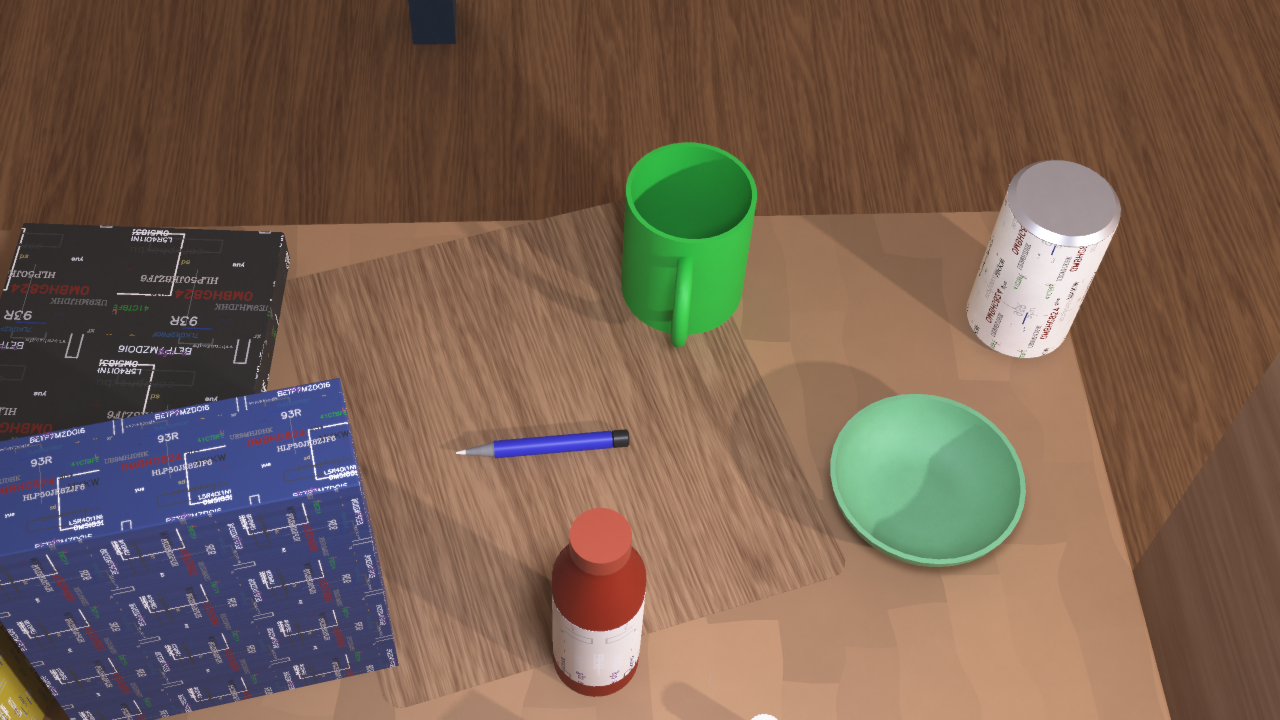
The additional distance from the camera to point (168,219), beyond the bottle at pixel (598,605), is 145.7cm.
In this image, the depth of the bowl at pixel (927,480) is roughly 92.9cm.
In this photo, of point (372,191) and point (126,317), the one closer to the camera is point (126,317).
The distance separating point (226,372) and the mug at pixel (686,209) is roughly 30.6cm.
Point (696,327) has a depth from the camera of 98.2cm.
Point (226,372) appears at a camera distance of 92.5cm.
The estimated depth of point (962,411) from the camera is 92.6cm.
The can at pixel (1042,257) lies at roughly 90.1cm from the camera.
